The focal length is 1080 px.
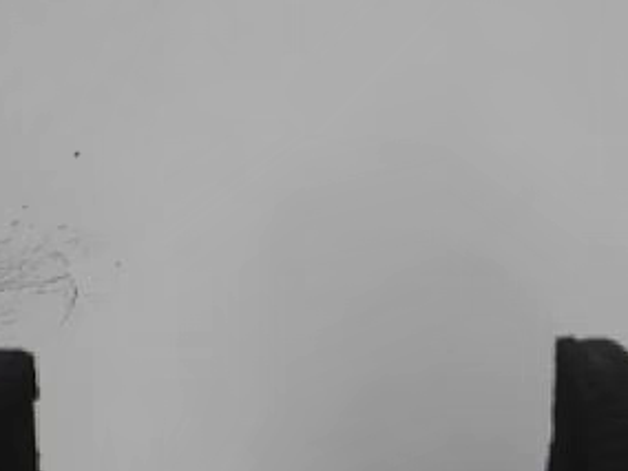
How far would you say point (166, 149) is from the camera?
17.37 inches

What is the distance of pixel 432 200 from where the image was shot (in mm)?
429

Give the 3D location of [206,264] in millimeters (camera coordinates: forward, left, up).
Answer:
(410, 41, -11)

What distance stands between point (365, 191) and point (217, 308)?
7.8 cm

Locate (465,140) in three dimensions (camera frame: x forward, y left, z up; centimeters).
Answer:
(44.7, -6.3, 3.9)

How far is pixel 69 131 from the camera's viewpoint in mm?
445

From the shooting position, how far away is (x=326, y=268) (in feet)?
1.345

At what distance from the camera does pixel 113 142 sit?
1.451ft

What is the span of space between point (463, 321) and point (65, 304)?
0.146 m

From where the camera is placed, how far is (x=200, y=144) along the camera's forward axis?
44.2 cm

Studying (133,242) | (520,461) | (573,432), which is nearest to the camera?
(573,432)

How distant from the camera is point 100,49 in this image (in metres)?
0.471

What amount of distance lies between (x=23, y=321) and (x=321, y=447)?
0.118 meters

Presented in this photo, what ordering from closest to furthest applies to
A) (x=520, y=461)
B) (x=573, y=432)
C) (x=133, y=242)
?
(x=573, y=432) → (x=520, y=461) → (x=133, y=242)

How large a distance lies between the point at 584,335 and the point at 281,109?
0.154m

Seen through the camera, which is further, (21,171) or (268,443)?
(21,171)

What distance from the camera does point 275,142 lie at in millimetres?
444

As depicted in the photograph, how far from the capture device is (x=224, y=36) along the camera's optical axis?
1.565ft

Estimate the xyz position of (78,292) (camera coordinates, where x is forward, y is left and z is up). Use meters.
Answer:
(0.402, 0.087, -0.021)

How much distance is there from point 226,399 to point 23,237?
0.343 feet

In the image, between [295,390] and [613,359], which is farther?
[295,390]

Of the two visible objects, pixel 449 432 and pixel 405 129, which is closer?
pixel 449 432

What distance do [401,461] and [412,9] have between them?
0.710 ft
